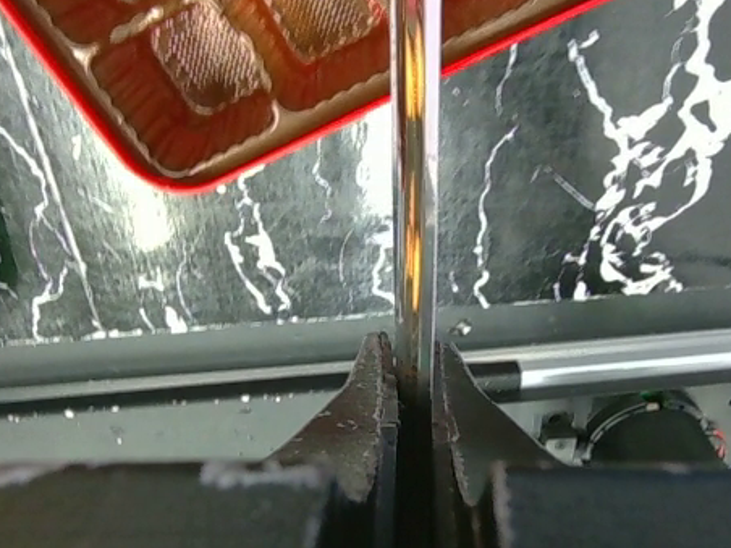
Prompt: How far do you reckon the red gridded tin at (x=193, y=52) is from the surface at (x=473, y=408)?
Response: 7.0 inches

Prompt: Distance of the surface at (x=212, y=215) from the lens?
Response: 10.6 inches

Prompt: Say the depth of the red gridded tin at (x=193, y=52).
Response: 8.9 inches

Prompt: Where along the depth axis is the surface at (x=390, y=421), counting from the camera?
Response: 3.7 inches

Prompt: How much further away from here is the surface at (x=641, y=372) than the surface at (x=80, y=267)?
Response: 1.7 inches

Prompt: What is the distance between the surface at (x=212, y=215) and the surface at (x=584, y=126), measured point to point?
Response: 6.2 inches

